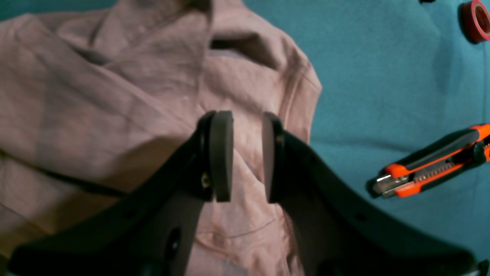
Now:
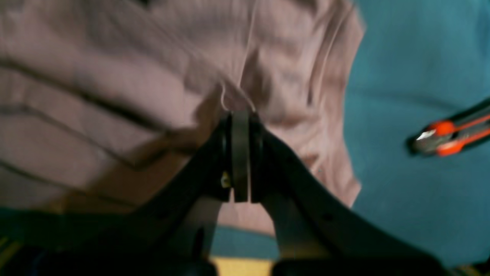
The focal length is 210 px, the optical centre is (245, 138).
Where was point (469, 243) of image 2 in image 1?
out of view
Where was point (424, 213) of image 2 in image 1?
hidden
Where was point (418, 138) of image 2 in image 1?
[377, 180]
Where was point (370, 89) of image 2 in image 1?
[330, 137]
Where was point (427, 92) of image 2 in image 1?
[383, 138]
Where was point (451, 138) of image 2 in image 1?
[408, 179]
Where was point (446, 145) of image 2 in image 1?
[405, 186]
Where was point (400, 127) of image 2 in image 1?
[361, 171]
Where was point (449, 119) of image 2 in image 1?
[405, 161]
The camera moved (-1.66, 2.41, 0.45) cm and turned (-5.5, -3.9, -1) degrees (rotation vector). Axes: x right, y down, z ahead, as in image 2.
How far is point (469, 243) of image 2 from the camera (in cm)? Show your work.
In image 1: out of view, so can't triangulate
Depth by eye ≈ 22.0 cm
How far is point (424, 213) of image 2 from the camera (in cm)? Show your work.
In image 1: hidden, so can't triangulate
Depth by eye ≈ 20.5 cm
